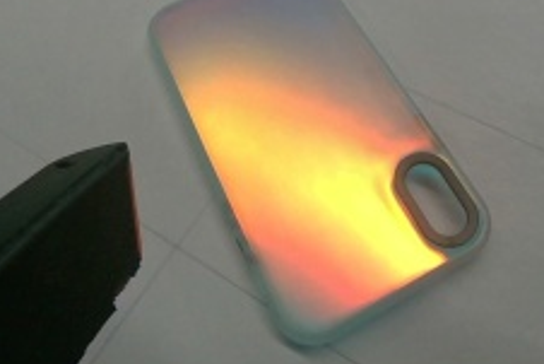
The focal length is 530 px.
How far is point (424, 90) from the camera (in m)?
0.199
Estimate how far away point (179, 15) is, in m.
0.226
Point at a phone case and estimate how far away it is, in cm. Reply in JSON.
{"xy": [318, 141], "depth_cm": 19.3}
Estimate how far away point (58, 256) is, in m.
0.070
